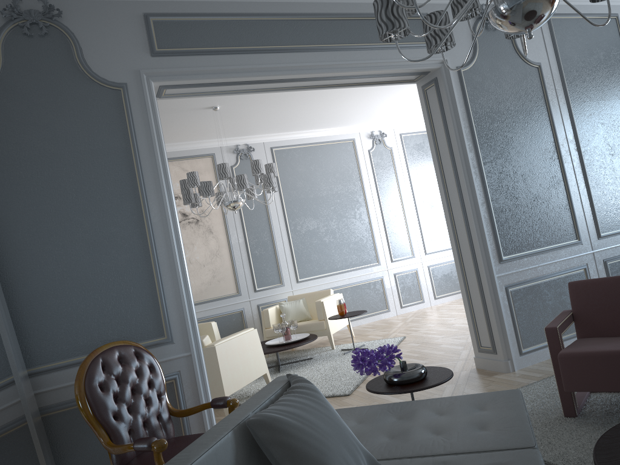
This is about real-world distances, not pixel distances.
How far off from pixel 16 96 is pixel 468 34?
3.03 metres

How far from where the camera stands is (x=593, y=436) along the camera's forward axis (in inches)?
94.9

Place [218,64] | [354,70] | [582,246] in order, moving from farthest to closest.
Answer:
1. [582,246]
2. [354,70]
3. [218,64]

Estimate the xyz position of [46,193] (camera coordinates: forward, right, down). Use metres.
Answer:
(2.74, -1.34, -0.15)

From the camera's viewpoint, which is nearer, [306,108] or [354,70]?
[354,70]

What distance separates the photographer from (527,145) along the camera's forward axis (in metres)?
4.03

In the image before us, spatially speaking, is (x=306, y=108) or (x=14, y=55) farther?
(x=306, y=108)

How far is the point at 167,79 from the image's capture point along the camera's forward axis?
3.06m

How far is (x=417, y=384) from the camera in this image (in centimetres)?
240

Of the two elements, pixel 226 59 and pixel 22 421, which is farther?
pixel 226 59

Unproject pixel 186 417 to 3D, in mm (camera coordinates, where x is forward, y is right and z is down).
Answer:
(2844, -653, 1029)

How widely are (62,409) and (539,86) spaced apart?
3.90 metres

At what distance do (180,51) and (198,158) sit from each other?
376 cm

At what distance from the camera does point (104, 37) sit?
9.68ft

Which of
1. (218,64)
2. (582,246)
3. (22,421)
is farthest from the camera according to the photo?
(582,246)

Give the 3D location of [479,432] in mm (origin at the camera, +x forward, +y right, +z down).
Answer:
(1806, 571, 703)

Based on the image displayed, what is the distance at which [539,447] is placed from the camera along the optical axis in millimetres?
2407

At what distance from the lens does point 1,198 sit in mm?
2655

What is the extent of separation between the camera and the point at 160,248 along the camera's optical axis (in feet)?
9.56

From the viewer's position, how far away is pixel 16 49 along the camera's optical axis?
2771 mm

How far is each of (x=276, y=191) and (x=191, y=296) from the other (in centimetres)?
281

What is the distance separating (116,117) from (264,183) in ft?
8.01

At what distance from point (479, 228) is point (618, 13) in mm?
2520
